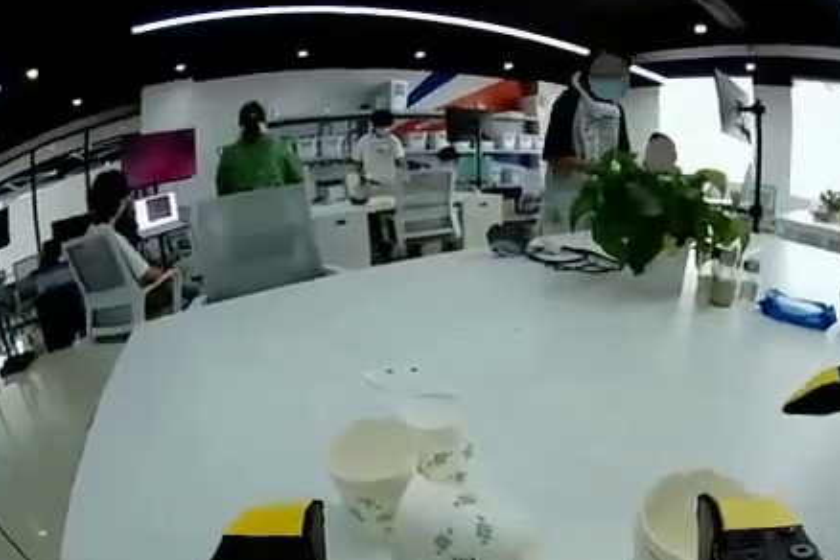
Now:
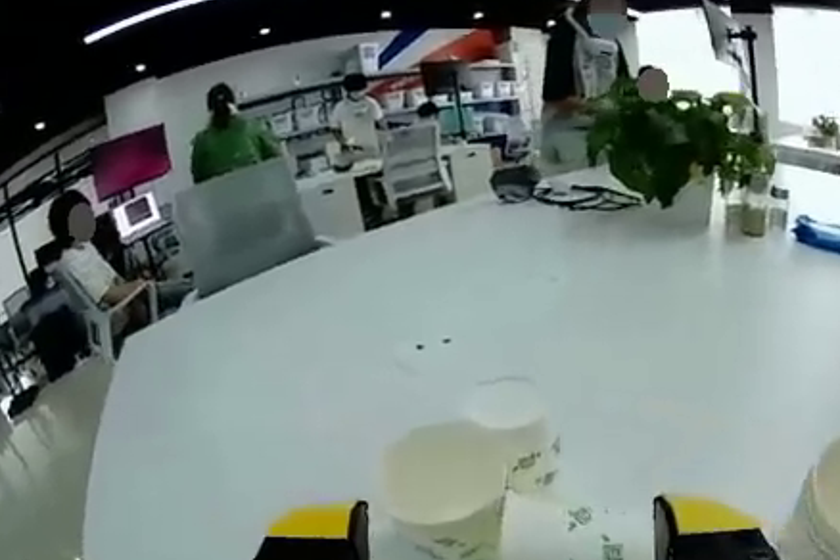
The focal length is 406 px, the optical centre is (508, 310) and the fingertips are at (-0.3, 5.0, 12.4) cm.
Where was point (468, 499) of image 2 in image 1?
[385, 471]
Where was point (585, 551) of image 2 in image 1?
[463, 525]
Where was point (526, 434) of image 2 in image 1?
[441, 435]
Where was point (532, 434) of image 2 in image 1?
[446, 436]
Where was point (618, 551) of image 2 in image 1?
[488, 530]
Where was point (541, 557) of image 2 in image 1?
[428, 522]
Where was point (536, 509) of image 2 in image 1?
[434, 489]
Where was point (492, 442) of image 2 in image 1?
[413, 438]
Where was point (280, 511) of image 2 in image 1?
[242, 508]
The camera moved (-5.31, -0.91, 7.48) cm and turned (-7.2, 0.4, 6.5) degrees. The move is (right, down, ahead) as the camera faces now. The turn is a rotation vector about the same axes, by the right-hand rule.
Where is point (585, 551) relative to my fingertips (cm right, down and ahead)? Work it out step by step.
Same point in image 1: (463, 525)
Lens distortion: too large to triangulate
Estimated depth ≈ 16.9 cm
Right of the camera ≈ 3.8 cm
Down from the camera ≈ 11.6 cm
From the fingertips = (right, down, depth) - fingertips = (3.8, 11.6, 16.9) - (-0.3, 5.0, 12.4) = (4.1, 6.6, 4.5) cm
Would the fingertips close on that exact spot? no
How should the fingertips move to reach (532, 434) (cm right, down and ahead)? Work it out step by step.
Same point in image 1: (446, 436)
Lens distortion: small
With the camera's turn undone = (446, 436) rotated by (7.2, -0.4, -6.5) degrees = (456, 388)
Shift in x = 456 - 532 = -76 px
Pixels from centre = 456 - 508 = -52 px
Depth = (focal length * move right - pixels from centre * move ahead) / shift = (406 * (-5.31) - (-52) * 7.48) / (-76) = (-2155.86 - (-388.96)) / (-76) = -1766.9 / (-76) = 23.2 cm
Right of the camera ≈ 1.4 cm
Down from the camera ≈ 7.3 cm
From the fingertips = (right, down, depth) - fingertips = (1.4, 7.3, 23.2) - (-0.3, 5.0, 12.4) = (1.7, 2.3, 10.8) cm
Would the fingertips close on that exact spot? no
